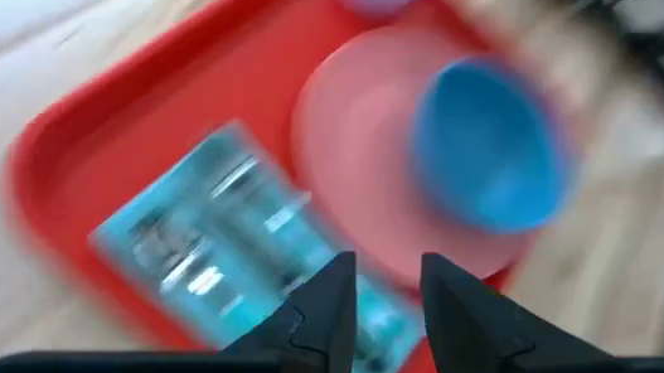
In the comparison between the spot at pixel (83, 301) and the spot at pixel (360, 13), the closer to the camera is the spot at pixel (83, 301).
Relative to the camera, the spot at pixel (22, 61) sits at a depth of 12 inches.
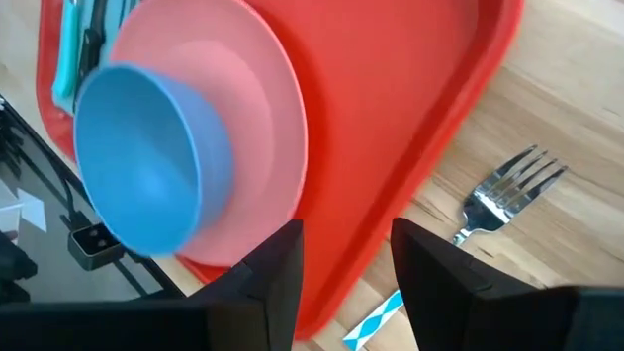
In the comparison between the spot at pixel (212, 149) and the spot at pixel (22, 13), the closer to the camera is the spot at pixel (212, 149).
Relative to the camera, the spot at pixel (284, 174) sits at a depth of 10 inches.
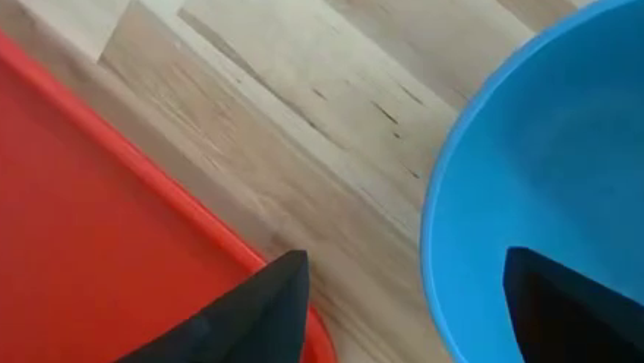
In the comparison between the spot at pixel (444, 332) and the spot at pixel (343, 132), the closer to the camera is the spot at pixel (444, 332).
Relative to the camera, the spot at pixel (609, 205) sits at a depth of 8 inches.
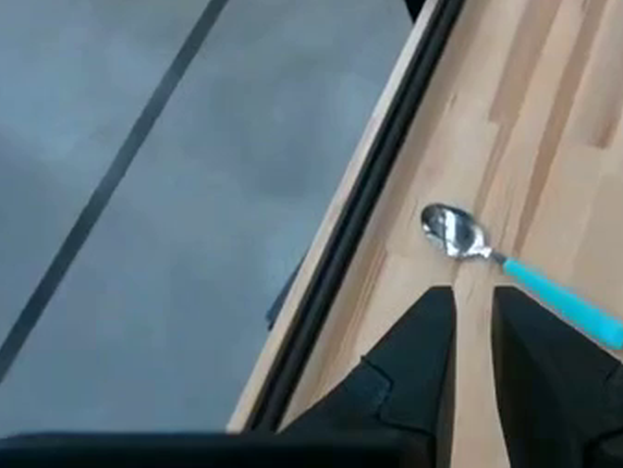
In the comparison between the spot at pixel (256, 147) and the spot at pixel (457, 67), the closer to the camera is the spot at pixel (457, 67).
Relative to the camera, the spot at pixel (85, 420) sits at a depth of 68 inches.
